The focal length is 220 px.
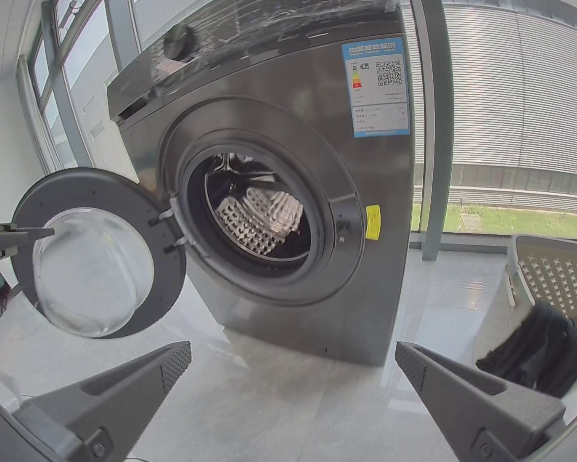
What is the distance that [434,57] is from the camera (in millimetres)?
470

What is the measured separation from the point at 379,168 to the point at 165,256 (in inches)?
19.13

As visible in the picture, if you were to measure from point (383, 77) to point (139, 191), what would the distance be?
1.581 feet

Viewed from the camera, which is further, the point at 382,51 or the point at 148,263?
the point at 148,263

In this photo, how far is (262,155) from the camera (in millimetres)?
317

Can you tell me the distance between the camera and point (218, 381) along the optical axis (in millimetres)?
583

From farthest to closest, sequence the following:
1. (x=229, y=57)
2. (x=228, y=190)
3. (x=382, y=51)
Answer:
(x=228, y=190) > (x=229, y=57) > (x=382, y=51)

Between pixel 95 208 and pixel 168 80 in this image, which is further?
pixel 95 208

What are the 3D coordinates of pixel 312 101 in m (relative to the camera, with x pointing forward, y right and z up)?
(0.244, 0.030, 0.158)

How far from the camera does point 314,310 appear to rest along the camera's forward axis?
18.42 inches

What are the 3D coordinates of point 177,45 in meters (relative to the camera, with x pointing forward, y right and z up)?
(0.245, -0.166, 0.280)

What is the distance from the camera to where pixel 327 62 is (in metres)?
0.210

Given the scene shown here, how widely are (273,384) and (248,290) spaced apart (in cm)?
30.4

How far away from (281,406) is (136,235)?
1.879 feet

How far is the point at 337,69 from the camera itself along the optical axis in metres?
0.211

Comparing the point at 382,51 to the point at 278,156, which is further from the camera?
the point at 278,156

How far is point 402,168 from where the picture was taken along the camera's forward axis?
24.6cm

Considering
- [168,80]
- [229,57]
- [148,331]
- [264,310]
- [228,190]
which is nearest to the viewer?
[229,57]

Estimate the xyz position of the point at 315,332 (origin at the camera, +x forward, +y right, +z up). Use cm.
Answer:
(51.8, 6.9, -25.6)

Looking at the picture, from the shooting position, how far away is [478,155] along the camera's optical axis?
66.2 centimetres

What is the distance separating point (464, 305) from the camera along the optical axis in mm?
611

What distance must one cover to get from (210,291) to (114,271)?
292 mm

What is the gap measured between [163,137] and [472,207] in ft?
3.675
